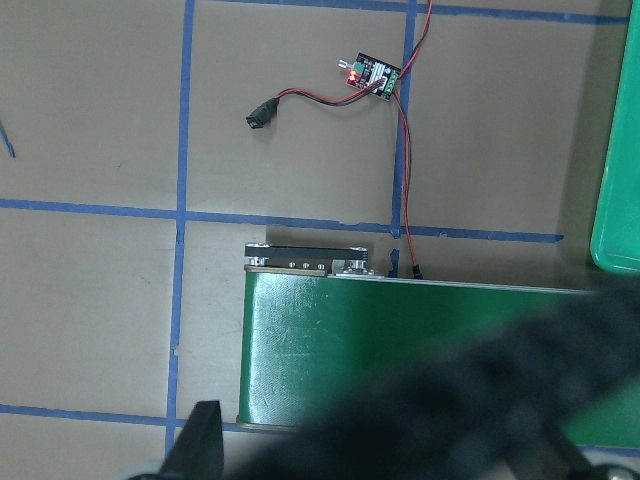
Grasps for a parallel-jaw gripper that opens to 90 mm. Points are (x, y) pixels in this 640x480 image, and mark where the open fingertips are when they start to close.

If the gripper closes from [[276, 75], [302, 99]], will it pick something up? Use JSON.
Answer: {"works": false, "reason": "misses"}

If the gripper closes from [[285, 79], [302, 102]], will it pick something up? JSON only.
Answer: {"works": false, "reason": "misses"}

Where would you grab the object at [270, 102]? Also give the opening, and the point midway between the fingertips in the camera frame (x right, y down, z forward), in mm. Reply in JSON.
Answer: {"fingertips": [[252, 102], [277, 126]], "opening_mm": 38, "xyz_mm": [-63, -138, 503]}

